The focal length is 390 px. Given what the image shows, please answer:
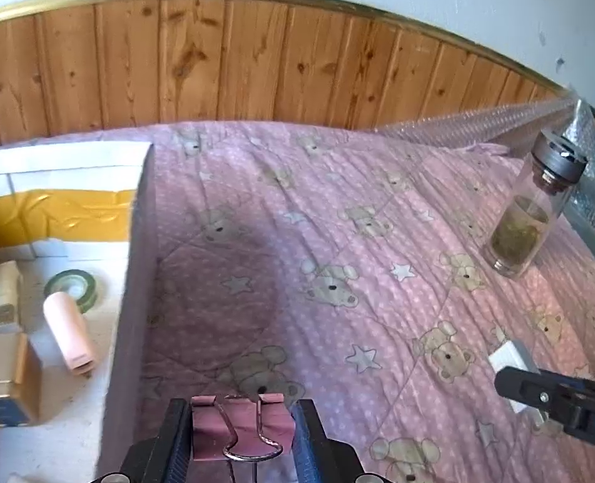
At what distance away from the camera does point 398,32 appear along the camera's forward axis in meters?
0.57

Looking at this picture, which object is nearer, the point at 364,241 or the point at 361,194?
the point at 364,241

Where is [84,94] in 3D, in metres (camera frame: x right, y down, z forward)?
(-0.309, -0.240, 0.495)

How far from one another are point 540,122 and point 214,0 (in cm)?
69.7

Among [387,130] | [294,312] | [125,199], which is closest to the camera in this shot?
[125,199]

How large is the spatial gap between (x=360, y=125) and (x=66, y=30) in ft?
1.65

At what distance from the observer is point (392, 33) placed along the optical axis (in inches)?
22.27

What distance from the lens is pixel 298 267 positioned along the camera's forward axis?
14.67 inches

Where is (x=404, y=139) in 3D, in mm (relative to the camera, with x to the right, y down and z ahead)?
(203, -197, 696)

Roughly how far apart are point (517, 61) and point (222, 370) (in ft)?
2.61

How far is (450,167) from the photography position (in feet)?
2.13

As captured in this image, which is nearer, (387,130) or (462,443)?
(462,443)

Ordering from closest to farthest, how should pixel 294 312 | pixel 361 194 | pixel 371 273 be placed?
pixel 294 312, pixel 371 273, pixel 361 194

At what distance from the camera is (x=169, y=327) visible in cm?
28.9

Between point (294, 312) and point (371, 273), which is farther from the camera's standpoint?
point (371, 273)

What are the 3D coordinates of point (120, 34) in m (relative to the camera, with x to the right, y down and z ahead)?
(-0.234, -0.312, 0.458)

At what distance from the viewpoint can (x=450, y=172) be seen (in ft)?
2.08

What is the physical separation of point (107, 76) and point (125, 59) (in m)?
0.04

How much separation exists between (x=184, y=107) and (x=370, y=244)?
36.0 centimetres

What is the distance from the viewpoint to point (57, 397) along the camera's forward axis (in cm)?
22.0

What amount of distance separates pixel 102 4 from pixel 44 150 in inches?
12.73

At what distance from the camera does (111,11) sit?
0.43m

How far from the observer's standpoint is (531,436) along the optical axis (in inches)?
10.72
